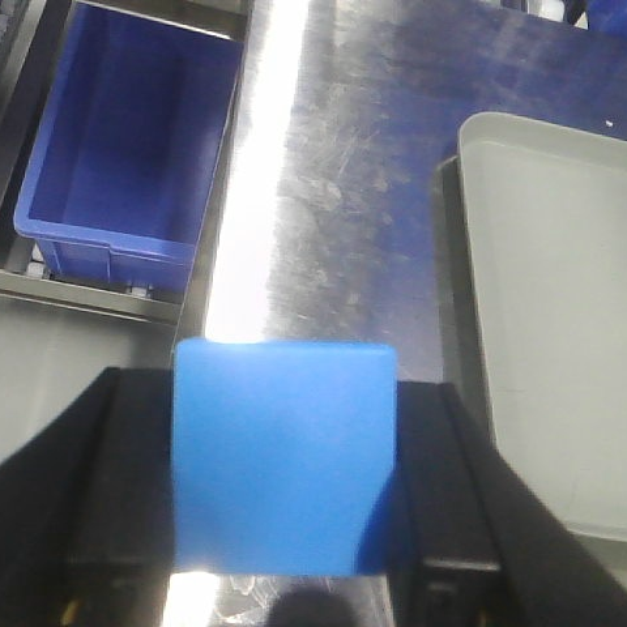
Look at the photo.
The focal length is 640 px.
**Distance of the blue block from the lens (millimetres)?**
97 mm.

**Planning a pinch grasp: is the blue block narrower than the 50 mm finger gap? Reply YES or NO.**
YES.

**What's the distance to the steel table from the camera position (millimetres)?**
378 mm.

